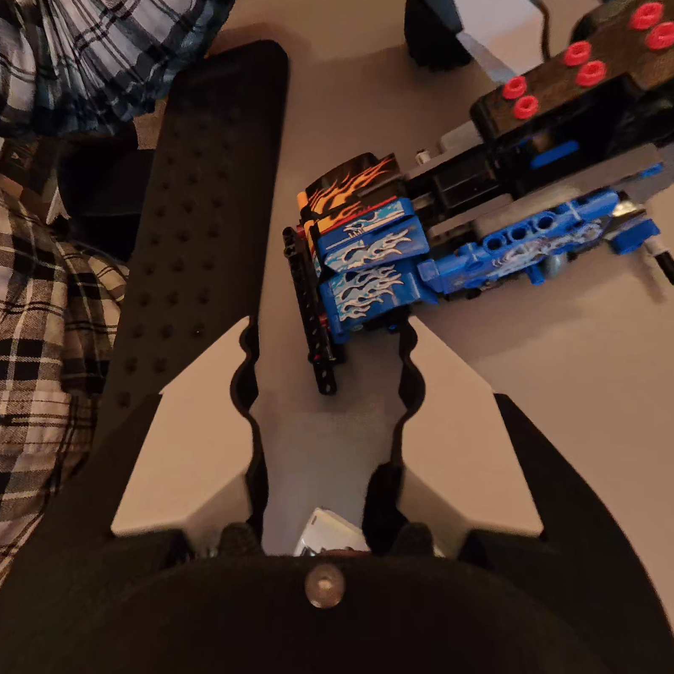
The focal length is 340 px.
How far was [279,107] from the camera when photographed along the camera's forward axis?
0.804 ft

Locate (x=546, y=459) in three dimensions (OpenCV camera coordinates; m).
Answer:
(0.045, 0.027, 0.073)

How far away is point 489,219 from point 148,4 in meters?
0.260

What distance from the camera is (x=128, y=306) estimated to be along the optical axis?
0.708ft

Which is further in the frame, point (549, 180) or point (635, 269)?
point (635, 269)

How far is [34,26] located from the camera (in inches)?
9.19

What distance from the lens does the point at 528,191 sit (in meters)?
0.119

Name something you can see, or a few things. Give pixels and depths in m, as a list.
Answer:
- black perforated slab (195, 216): 0.218 m
- long black beam (312, 312): 0.167 m

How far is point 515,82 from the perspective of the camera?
10.5 centimetres

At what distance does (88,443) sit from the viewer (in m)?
0.215

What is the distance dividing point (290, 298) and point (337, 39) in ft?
0.637

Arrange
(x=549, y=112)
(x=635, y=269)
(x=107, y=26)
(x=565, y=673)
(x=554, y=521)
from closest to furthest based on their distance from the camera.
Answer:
1. (x=565, y=673)
2. (x=554, y=521)
3. (x=549, y=112)
4. (x=635, y=269)
5. (x=107, y=26)

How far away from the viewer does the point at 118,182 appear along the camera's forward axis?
0.421 metres

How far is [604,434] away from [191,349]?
0.664 ft

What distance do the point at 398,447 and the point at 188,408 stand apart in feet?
0.171

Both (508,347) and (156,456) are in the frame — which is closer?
(156,456)

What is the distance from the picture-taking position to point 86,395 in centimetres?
22.1

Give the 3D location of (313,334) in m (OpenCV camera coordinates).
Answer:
(-0.012, -0.001, 0.168)
